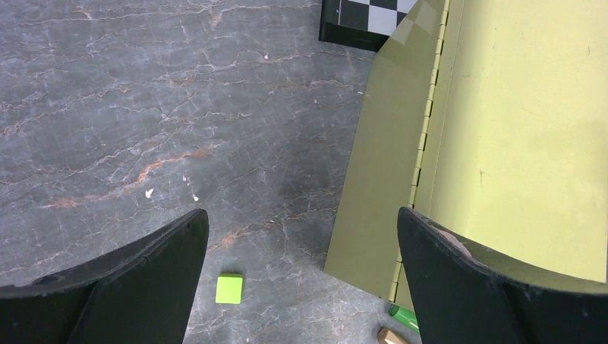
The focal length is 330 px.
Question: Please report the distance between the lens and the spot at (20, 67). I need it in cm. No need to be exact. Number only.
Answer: 34

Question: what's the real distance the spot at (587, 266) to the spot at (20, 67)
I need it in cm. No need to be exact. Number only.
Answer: 53

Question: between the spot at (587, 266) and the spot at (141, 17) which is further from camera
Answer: spot at (141, 17)

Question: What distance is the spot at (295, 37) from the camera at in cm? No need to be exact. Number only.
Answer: 41

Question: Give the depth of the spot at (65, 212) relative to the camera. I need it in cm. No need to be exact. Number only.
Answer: 33

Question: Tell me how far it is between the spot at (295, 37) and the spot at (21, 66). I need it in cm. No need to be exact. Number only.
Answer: 30

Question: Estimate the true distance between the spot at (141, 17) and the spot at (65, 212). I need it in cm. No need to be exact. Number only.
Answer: 23

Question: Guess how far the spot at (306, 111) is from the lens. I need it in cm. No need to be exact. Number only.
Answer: 39

